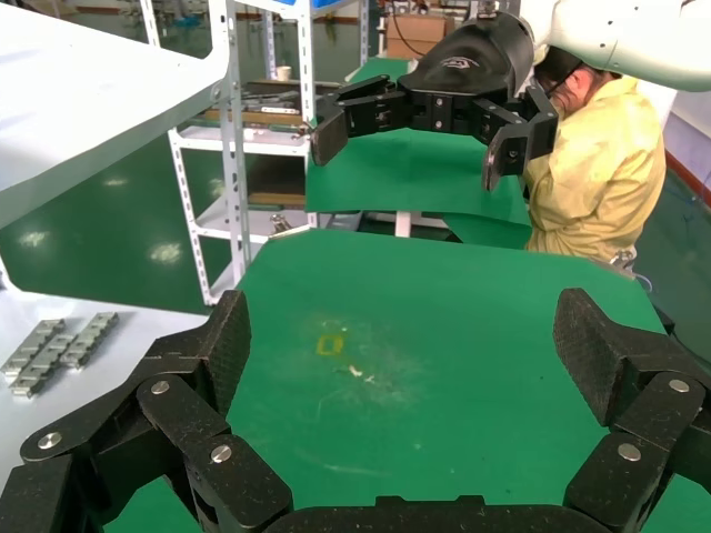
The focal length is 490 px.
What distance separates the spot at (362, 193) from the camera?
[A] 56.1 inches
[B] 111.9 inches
A

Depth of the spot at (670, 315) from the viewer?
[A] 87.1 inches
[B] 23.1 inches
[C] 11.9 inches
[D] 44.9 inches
A

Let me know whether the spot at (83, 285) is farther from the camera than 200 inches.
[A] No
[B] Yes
A

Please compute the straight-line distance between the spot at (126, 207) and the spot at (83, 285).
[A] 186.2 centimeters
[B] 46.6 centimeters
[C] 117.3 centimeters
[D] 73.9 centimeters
D

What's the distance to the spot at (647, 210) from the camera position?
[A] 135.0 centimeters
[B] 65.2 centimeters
A

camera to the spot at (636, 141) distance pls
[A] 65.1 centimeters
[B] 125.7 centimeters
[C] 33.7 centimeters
B

